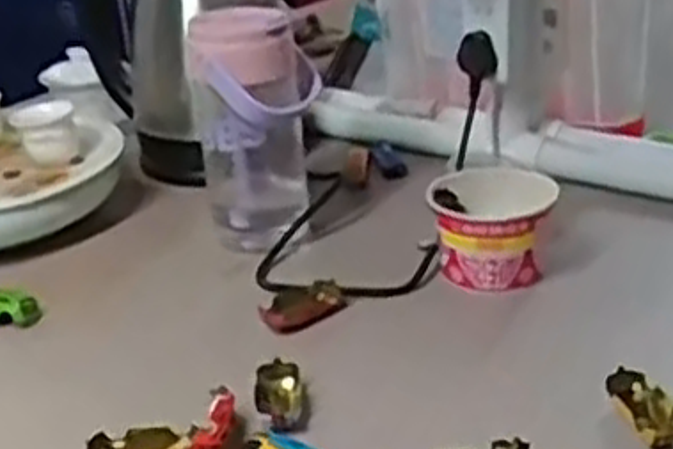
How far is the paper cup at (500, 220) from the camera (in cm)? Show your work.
Opposite edges: (425, 197), (559, 197)
True span ≈ 10.1 cm
Span in pixels = 559 - 425 = 134 px
Focal length ≈ 1140 px
Distance from the camera = focal length × true span / span in pixels = 1140 × 10.1 / 134 = 85.9 cm
